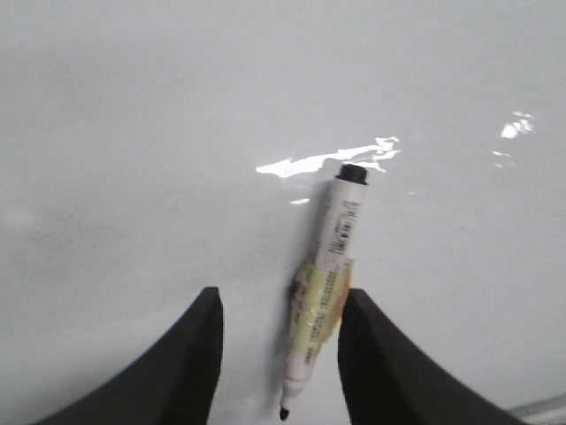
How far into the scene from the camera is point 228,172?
210 millimetres

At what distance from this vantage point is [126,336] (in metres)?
0.22

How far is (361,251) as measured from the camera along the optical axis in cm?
22.7

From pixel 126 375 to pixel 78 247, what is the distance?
0.501 feet

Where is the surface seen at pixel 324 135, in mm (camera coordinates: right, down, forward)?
(20, -29, 213)

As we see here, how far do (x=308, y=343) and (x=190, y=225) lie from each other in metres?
0.08

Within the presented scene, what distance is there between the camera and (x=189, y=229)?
0.21m

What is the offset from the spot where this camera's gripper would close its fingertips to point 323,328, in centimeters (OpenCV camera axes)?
(1.9, 2.9, 8.9)

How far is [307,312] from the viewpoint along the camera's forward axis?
0.20 metres

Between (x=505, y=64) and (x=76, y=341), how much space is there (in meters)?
0.25

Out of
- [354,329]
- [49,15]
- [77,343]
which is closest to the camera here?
[354,329]

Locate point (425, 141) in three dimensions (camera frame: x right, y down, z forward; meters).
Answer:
(0.072, -0.027, 0.220)

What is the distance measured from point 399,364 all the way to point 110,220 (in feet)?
0.54

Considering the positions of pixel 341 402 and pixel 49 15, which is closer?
pixel 49 15

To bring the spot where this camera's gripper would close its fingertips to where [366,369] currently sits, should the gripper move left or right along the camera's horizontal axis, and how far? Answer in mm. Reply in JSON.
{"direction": "right", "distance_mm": 17}

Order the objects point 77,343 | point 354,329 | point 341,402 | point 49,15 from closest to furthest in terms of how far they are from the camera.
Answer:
point 354,329
point 49,15
point 77,343
point 341,402

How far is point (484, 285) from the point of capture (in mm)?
241

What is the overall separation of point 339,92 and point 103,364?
0.584ft

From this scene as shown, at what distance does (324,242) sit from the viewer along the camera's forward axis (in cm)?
19.9

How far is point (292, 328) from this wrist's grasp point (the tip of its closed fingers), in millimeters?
98

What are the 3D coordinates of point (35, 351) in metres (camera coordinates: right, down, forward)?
(-0.121, 0.076, 0.214)

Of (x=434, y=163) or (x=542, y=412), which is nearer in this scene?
(x=434, y=163)

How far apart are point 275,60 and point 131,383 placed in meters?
0.16

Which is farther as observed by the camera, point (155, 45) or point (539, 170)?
point (539, 170)

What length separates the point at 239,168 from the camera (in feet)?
0.69

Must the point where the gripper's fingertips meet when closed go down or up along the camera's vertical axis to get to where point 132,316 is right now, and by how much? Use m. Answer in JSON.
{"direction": "down", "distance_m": 0.027}

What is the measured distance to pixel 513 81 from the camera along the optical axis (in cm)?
22.1
